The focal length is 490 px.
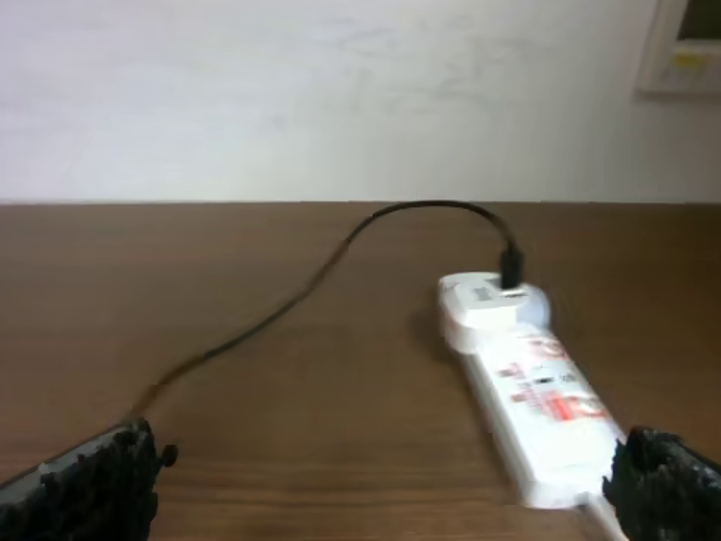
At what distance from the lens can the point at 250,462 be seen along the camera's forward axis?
0.291m

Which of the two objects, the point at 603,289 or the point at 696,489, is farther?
the point at 603,289

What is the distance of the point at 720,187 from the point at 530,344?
48.2cm

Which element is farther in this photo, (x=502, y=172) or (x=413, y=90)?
(x=502, y=172)

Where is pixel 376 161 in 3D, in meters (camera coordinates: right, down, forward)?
(0.020, -0.134, 0.599)

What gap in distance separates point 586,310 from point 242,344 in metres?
0.293

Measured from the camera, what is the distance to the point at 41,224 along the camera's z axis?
1.897 feet

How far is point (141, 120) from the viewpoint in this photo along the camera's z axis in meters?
0.578

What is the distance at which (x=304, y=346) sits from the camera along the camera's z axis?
0.382 metres

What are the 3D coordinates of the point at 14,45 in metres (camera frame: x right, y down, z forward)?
(-0.368, -0.240, 0.540)

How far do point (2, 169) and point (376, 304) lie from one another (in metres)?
0.502

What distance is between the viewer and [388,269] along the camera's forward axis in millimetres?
481

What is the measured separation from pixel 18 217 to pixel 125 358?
34.1cm

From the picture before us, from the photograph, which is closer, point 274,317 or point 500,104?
point 274,317

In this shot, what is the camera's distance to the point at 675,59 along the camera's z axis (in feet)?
1.733

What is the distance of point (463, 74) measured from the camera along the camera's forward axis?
1.796 ft

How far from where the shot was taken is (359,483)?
276mm

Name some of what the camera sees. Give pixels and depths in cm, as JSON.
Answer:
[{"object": "socket", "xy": [532, 382], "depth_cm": 30.4}]
